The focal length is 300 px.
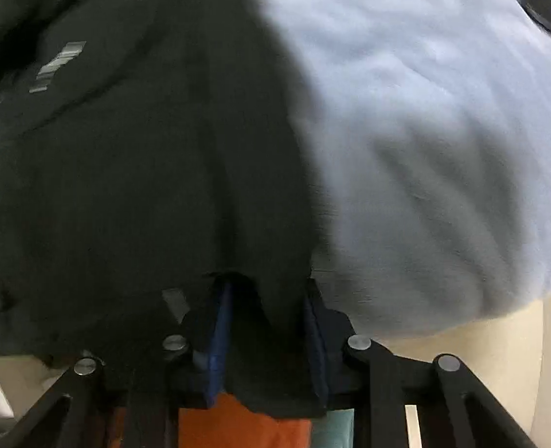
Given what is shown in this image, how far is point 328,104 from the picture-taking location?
0.432 feet

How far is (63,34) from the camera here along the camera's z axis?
6.51 inches

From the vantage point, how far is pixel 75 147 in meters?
0.143

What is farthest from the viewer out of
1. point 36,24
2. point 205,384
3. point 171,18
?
point 36,24

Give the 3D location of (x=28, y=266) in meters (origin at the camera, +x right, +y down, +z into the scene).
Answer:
(-0.163, 0.031, 0.147)

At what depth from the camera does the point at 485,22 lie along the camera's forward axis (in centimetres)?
10.6

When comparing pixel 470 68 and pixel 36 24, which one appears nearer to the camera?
pixel 470 68

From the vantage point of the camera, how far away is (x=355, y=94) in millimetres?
129

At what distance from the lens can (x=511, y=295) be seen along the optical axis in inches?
4.52

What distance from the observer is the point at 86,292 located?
14.1 centimetres

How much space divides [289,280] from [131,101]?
124mm

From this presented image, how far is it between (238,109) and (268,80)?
0.069 ft

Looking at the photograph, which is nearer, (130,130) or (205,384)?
(205,384)

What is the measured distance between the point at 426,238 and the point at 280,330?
0.253ft

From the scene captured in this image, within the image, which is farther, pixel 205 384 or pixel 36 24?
pixel 36 24

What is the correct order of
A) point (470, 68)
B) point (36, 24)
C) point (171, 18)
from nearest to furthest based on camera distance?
1. point (470, 68)
2. point (171, 18)
3. point (36, 24)

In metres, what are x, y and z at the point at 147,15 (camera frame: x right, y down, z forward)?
(-0.080, -0.131, 0.142)

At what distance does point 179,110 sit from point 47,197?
0.339 feet

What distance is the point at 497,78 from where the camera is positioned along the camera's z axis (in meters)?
0.108

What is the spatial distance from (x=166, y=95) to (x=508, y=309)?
0.211m

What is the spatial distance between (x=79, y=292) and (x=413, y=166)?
0.619 feet

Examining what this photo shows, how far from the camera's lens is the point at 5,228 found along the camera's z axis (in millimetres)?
148

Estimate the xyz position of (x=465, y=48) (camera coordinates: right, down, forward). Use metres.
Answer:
(0.101, -0.089, 0.112)
